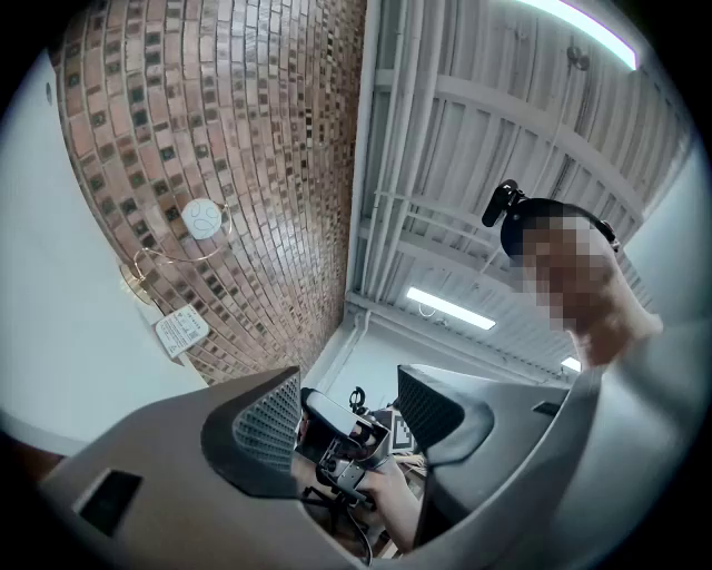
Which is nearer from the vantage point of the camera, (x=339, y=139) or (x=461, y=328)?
(x=339, y=139)

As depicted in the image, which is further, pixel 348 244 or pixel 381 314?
pixel 381 314

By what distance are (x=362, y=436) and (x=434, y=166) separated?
2158mm

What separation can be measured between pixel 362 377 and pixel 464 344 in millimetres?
2014

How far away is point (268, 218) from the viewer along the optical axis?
32.38 inches

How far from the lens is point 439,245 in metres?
2.024

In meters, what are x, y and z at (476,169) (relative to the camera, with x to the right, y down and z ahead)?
(1.286, -1.152, 1.311)

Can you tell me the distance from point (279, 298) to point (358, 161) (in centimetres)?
138.5

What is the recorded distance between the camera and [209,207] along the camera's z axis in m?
0.405

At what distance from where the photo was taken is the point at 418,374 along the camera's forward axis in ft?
0.306

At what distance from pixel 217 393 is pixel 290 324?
1.589m

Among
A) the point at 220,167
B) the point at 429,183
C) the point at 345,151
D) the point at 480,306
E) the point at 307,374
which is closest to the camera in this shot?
the point at 220,167

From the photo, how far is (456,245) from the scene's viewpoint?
6.447 ft

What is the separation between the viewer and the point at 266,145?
23.33 inches

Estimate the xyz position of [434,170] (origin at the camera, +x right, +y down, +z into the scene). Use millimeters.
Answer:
(897, -1205, 1535)

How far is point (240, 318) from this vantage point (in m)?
0.906

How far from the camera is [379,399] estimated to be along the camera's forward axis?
7.887 ft

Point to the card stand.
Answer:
(181,331)
